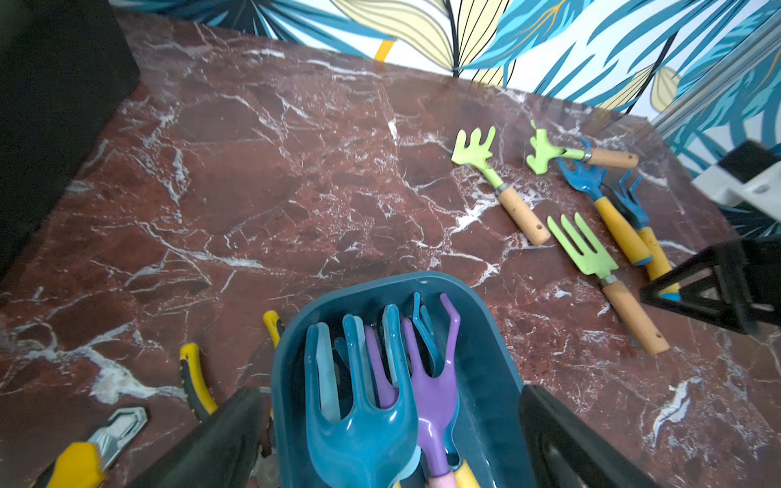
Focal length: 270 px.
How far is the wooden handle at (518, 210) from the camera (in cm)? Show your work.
True size ≈ 8.0 cm
Edges: (503, 191), (544, 242)
Apparent size = √((544 − 503)² + (242 − 191)²) = 65 px
Distance = focal length × true size / apparent size = 270 × 8.0 / 65 = 33.2 cm
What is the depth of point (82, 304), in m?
0.211
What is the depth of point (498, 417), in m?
0.214
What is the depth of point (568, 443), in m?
0.071
